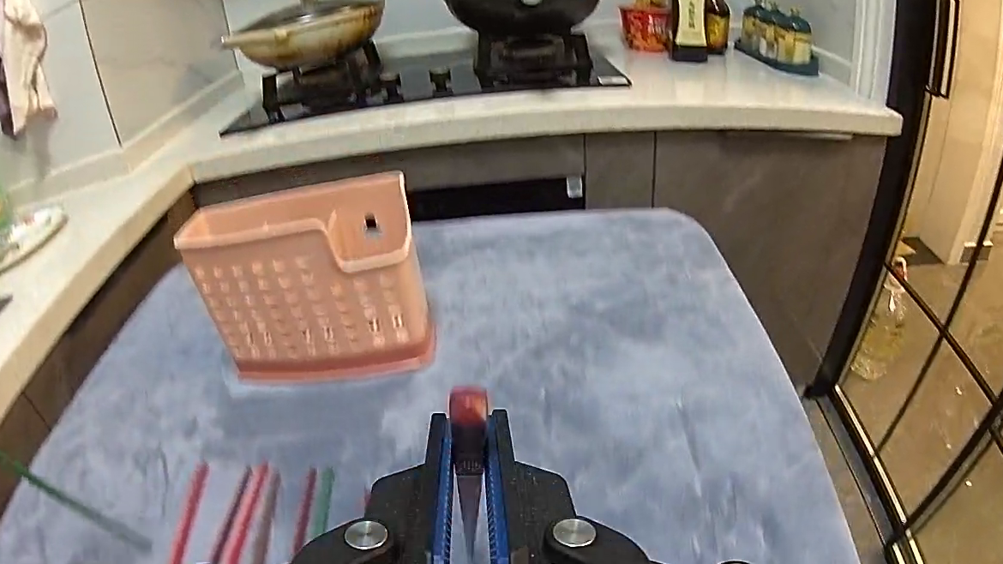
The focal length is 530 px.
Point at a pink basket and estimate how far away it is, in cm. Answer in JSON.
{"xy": [307, 279], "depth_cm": 38.3}
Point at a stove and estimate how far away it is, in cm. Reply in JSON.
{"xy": [355, 81], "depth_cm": 99.2}
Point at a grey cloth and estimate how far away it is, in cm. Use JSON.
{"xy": [631, 364], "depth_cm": 40.6}
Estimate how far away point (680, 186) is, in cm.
84.9
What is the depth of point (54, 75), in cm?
69.6
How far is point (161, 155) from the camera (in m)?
0.88
